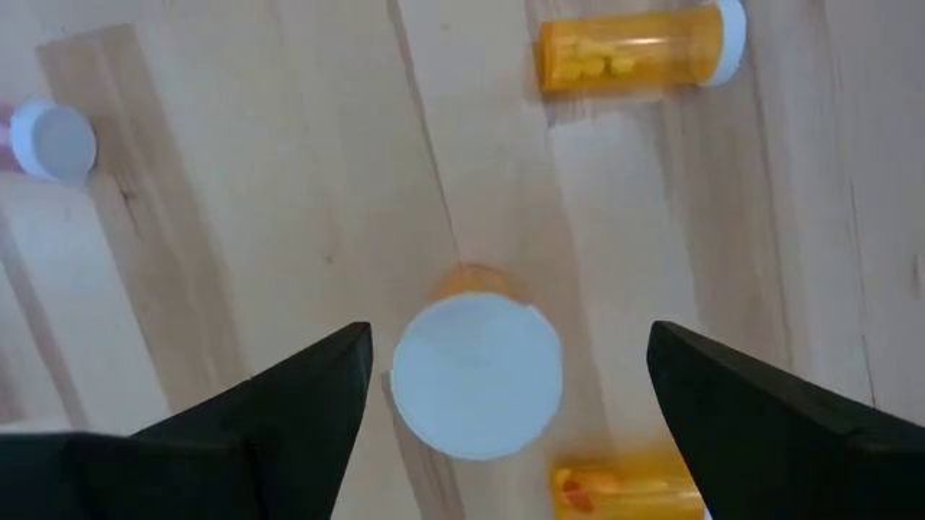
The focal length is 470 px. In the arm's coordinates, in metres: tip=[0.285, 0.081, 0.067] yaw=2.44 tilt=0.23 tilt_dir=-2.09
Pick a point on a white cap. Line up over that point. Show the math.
White cap: at (477, 373)
Going straight down, the gripper lands at: (512, 334)
Gap right in the image ~ -0.009 m
Gap up in the image ~ -0.010 m
Image right, in the arm's axes = (cos(yaw), sin(yaw)) = (cos(2.44), sin(2.44)) = (-0.764, 0.645)
Image up, in the arm's axes = (-sin(yaw), cos(yaw)) = (-0.645, -0.764)
Move = gap right * image right + gap up * image up = -0.009 * (-0.764, 0.645) + (-0.010) * (-0.645, -0.764) = (0.013, 0.002) m
Target = tip + move = (0.285, 0.081) + (0.013, 0.002) = (0.298, 0.083) m
Distance to move = sqrt(0.013**2 + 0.002**2) = 0.013 m
Lined up before the move (within 0.02 m)? 0.013 < 0.02, so yes
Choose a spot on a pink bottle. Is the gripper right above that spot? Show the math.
Pink bottle: at (42, 140)
Going straight down, the gripper lands at: (512, 334)
Gap right in the image ~ -0.153 m
Gap up in the image ~ 0.053 m
Image right, in the arm's axes = (cos(yaw), sin(yaw)) = (cos(2.44), sin(2.44)) = (-0.764, 0.645)
Image up, in the arm's axes = (-sin(yaw), cos(yaw)) = (-0.645, -0.764)
Move = gap right * image right + gap up * image up = -0.153 * (-0.764, 0.645) + 0.053 * (-0.645, -0.764) = (0.083, -0.139) m
Target = tip + move = (0.285, 0.081) + (0.083, -0.139) = (0.368, -0.058) m
Distance to move = sqrt(0.083**2 + (-0.139)**2) = 0.162 m
Lined up (within 0.02 m)? 0.162 >= 0.02, so no
